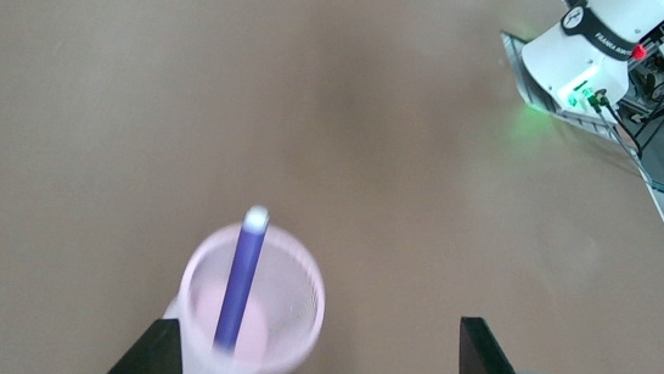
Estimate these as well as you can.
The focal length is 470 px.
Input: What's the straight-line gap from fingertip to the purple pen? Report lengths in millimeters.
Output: 121 millimeters
